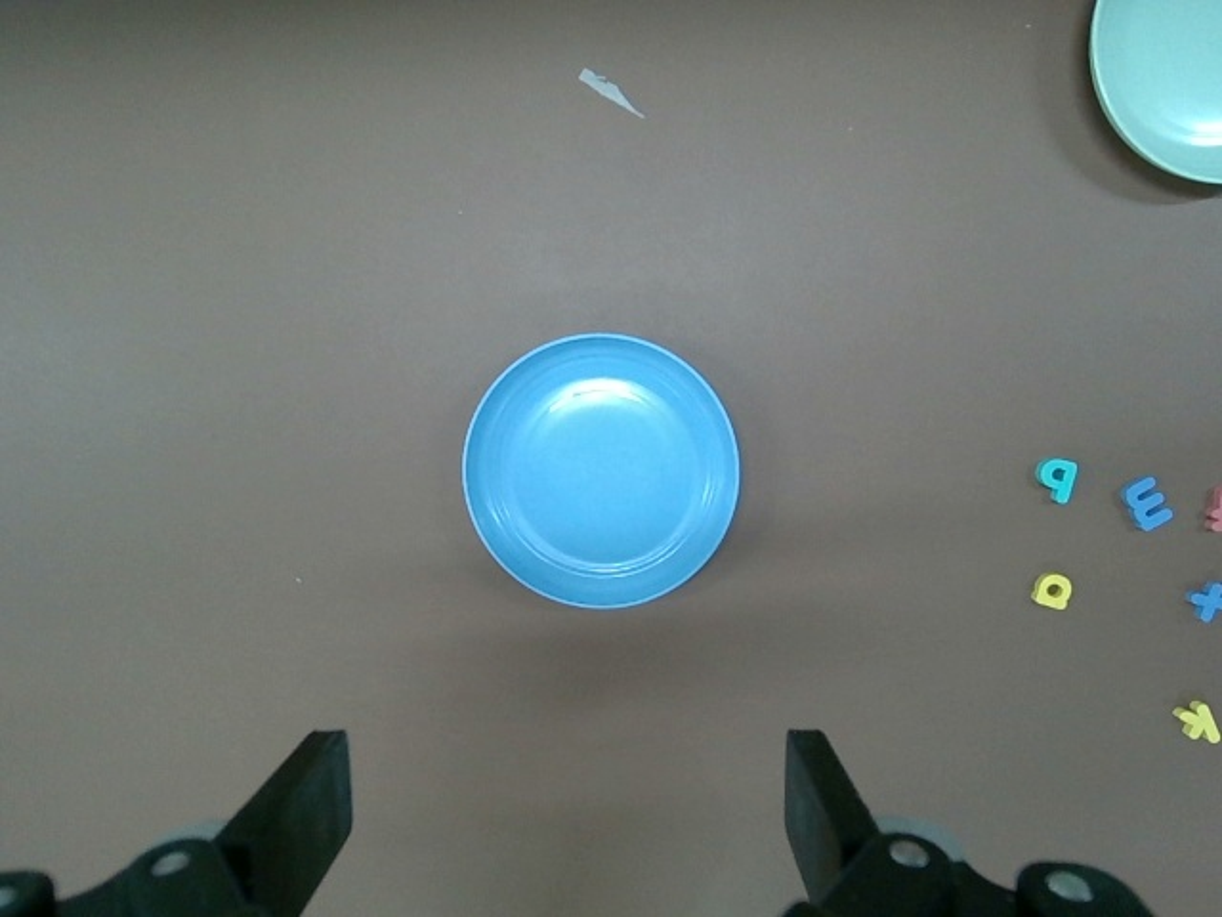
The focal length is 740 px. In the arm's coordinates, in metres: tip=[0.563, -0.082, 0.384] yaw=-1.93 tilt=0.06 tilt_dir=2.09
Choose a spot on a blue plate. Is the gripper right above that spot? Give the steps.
Blue plate: pixel (602, 472)
Going straight down, the gripper lands at: (623, 480)
Gap right in the image ~ -0.015 m
Gap up in the image ~ 0.006 m
Image right, in the arm's axes = (cos(yaw), sin(yaw)) = (cos(-1.93), sin(-1.93)) = (-0.352, -0.936)
Image up, in the arm's axes = (-sin(yaw), cos(yaw)) = (0.936, -0.352)
Move = gap right * image right + gap up * image up = -0.015 * (-0.352, -0.936) + 0.006 * (0.936, -0.352) = (0.011, 0.012) m
Goal = tip + move = (0.563, -0.082) + (0.011, 0.012) = (0.574, -0.070) m
Distance to move = sqrt(0.011**2 + 0.012**2) = 0.016 m
Lined up (within 0.02 m)? 0.016 < 0.02, so yes
